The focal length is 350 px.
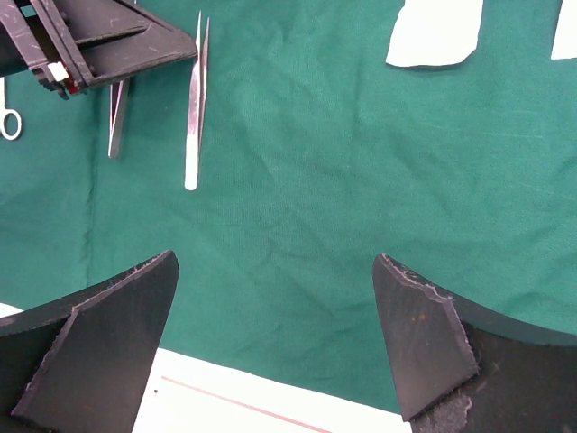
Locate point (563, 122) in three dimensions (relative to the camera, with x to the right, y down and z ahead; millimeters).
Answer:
(162, -59, 206)

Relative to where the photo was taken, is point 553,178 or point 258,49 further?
point 258,49

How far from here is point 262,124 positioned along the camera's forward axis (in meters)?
0.264

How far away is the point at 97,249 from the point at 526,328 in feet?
1.085

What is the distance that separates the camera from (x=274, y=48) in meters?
0.257

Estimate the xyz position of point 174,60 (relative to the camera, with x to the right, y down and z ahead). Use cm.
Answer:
(-8.1, -11.3, 24.7)

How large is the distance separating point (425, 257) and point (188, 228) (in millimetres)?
182

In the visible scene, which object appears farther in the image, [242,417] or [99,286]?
[242,417]

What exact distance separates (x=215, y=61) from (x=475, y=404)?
27.4cm

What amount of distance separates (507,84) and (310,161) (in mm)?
131

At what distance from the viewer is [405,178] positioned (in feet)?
0.774

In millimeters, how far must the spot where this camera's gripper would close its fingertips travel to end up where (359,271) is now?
116

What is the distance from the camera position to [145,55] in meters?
0.235

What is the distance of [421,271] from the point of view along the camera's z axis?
0.776 ft

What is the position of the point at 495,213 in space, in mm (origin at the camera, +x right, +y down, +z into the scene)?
(130, -5, 221)

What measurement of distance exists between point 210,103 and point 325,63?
9.3 centimetres

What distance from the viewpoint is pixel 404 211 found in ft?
0.778

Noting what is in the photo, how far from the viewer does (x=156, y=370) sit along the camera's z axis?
0.307 m

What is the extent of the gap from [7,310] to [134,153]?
0.223m

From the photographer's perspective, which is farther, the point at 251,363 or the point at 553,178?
the point at 251,363

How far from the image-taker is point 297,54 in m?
0.252

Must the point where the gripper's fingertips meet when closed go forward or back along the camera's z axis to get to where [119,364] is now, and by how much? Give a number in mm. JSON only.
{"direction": "back", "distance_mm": 49}

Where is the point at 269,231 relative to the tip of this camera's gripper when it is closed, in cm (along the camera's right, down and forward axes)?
(-0.9, -0.9, 11.8)

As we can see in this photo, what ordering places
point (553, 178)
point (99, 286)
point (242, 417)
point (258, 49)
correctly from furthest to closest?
point (242, 417), point (258, 49), point (553, 178), point (99, 286)

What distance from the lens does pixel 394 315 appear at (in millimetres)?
120

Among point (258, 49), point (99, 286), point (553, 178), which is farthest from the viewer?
point (258, 49)

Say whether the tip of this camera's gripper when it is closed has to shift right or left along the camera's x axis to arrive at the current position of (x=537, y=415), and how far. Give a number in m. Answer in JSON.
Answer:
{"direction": "right", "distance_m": 0.046}
